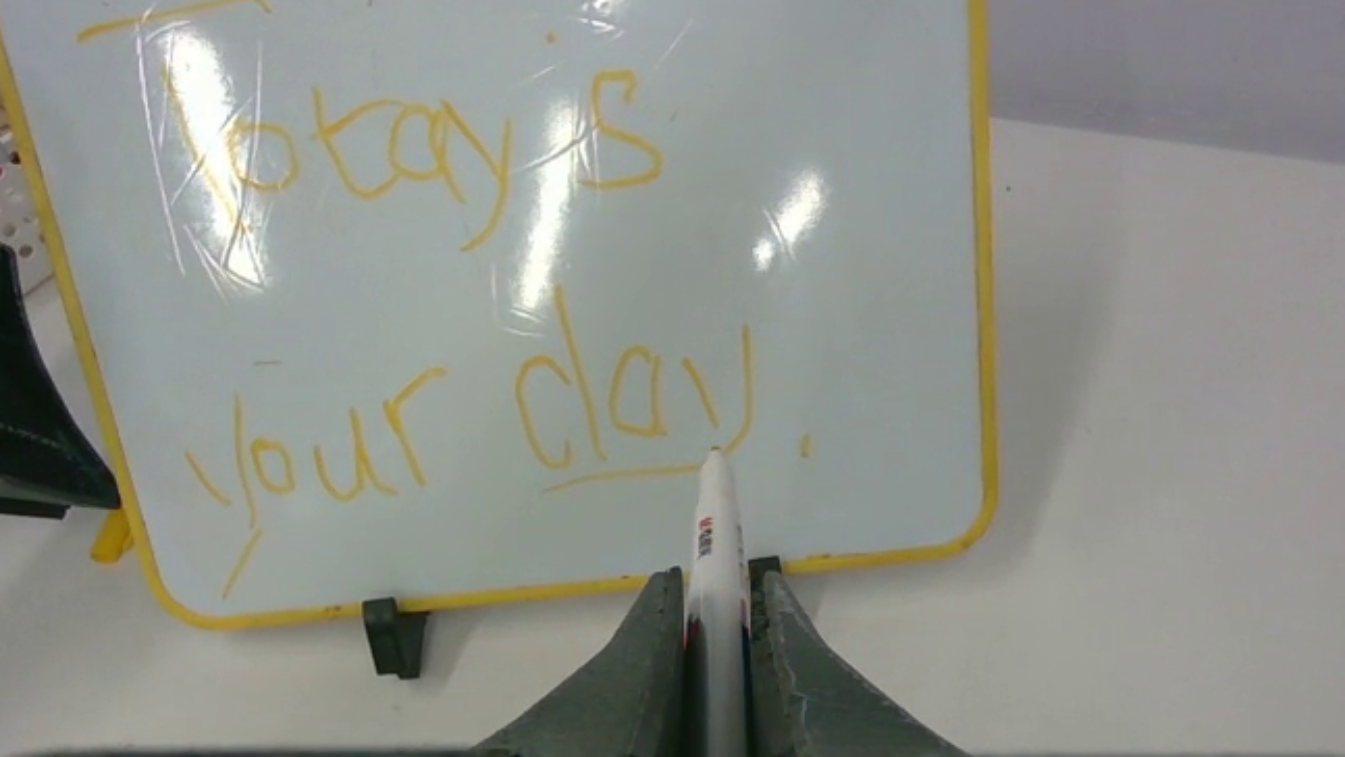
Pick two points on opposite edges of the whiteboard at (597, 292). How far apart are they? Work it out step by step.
Real span ≈ 34.7 cm
Edges: (69, 306), (987, 283)
Span in pixels = √((987 - 69)² + (306 - 283)²) = 918 px
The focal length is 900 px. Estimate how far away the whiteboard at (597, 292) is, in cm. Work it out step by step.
Depth = focal length × real span / span in pixels = 900 × 34.7 / 918 = 34.0 cm
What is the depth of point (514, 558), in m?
0.366
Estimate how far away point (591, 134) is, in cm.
32.2
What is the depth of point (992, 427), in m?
0.358
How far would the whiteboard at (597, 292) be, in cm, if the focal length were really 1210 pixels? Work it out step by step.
Depth = focal length × real span / span in pixels = 1210 × 34.7 / 918 = 45.7 cm
